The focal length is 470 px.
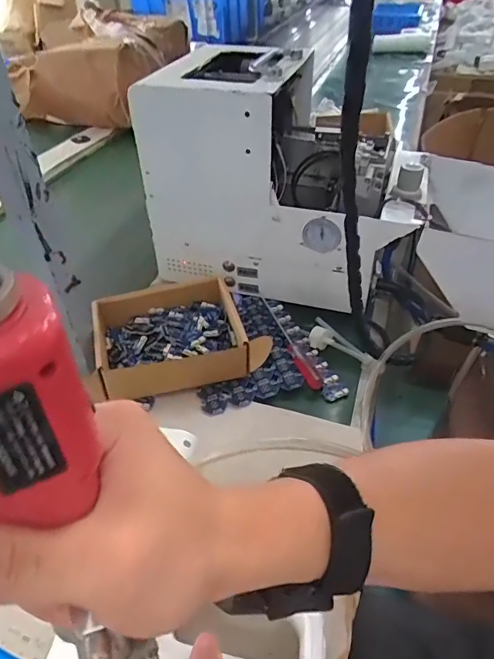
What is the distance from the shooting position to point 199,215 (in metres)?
0.586

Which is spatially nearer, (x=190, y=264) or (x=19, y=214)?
(x=19, y=214)

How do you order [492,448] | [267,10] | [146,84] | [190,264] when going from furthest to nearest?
[267,10]
[190,264]
[146,84]
[492,448]

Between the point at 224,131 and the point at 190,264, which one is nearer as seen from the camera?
the point at 224,131

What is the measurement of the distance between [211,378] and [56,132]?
3.118 feet

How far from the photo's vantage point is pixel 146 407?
0.510 m

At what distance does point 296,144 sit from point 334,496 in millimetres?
502

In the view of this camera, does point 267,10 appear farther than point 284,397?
Yes

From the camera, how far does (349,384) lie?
54.2 cm

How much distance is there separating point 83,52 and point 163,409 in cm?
93.5

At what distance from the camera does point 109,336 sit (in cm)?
57.7

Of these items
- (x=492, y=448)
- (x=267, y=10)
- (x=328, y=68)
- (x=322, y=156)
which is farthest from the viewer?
(x=267, y=10)

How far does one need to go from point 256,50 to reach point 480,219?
482mm

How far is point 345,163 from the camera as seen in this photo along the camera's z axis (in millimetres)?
322

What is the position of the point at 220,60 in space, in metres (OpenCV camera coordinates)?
(-0.035, -0.351, 0.609)

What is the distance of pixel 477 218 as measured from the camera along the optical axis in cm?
81.8

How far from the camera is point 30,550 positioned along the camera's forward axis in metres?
0.137

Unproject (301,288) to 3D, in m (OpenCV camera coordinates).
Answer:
(0.073, -0.054, 0.618)

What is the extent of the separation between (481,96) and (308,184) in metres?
1.920

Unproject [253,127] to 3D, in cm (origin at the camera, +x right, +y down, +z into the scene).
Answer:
(0.6, -21.2, 49.0)

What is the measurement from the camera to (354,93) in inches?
11.72

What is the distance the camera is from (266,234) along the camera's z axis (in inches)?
22.70

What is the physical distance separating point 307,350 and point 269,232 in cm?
15.2
